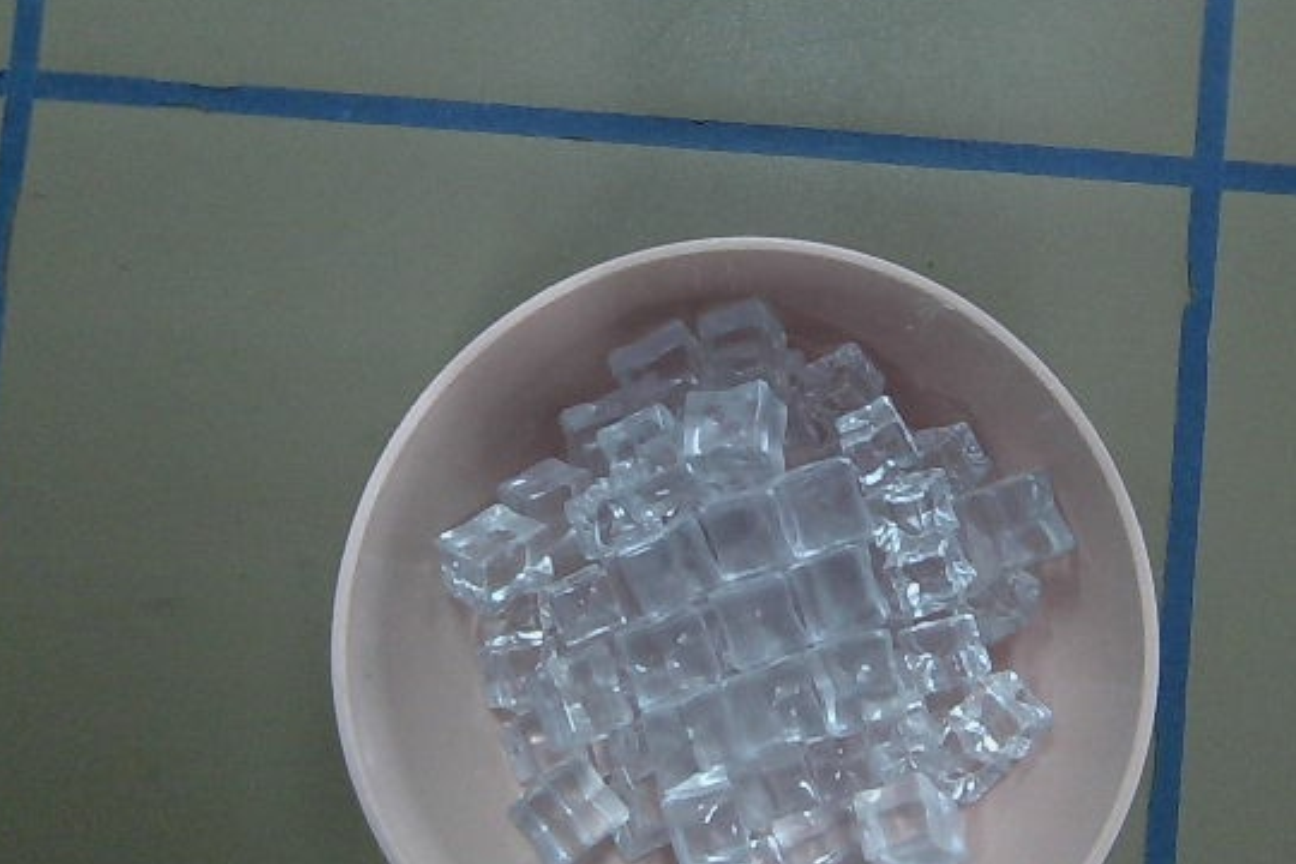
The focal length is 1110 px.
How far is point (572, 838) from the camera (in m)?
0.318
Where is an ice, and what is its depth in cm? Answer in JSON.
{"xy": [908, 819], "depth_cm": 31.5}
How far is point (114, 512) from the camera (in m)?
0.371
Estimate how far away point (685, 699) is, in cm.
31.2
